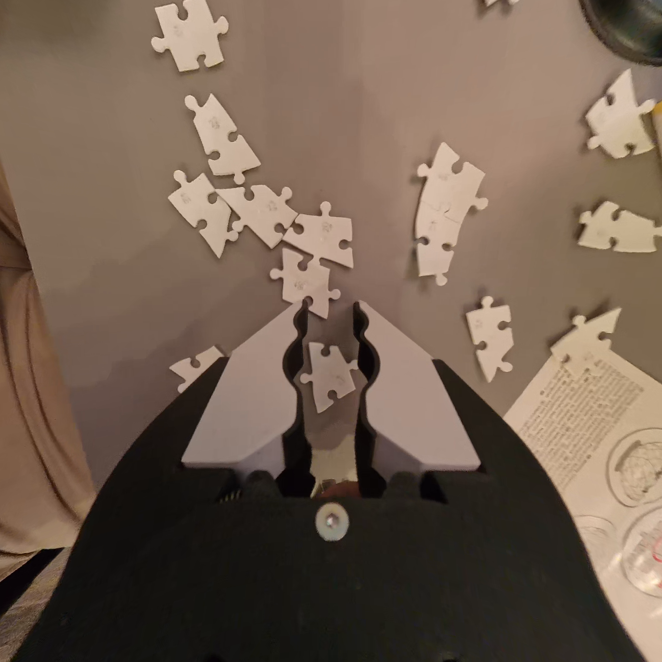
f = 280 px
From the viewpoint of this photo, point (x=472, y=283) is 6.1 inches away.
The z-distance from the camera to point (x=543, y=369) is 6.3 inches.
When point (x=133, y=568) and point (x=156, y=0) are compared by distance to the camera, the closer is point (x=133, y=568).
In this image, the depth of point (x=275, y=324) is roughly 4.4 inches.
